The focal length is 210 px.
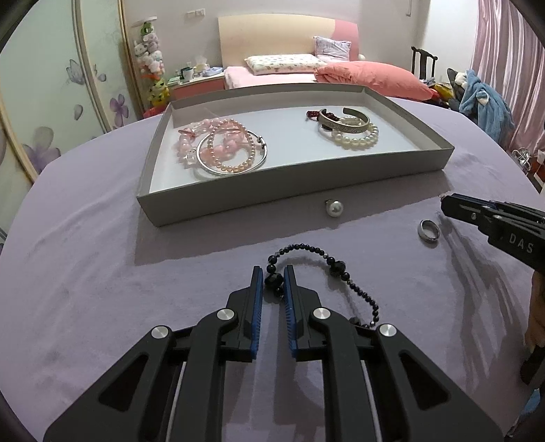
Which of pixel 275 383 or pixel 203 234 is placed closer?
pixel 275 383

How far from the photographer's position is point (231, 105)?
0.899 ft

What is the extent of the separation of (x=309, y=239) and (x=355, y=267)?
0.038 metres

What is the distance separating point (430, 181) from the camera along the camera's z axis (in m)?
0.188

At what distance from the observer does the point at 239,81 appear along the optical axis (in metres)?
1.311

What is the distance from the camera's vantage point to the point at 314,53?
5.410 ft

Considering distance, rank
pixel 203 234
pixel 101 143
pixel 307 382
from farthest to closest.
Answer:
pixel 101 143
pixel 203 234
pixel 307 382

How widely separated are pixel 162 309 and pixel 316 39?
235.8cm

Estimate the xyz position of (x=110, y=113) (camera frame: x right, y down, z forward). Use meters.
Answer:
(-1.142, -0.752, 1.051)

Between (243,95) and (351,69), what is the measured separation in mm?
1099

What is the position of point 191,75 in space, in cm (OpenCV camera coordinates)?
(-70.3, -126.1, 145.3)

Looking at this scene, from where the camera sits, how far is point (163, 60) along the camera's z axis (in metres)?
1.394

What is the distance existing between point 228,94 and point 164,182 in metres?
0.173

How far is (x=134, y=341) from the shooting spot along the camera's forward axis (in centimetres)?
9.8

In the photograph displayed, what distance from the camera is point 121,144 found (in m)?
0.248

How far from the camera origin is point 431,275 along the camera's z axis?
0.123 meters

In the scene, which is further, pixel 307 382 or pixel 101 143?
pixel 101 143

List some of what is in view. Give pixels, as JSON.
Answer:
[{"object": "black beaded strand", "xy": [338, 271]}, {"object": "purple desk", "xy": [82, 271]}]
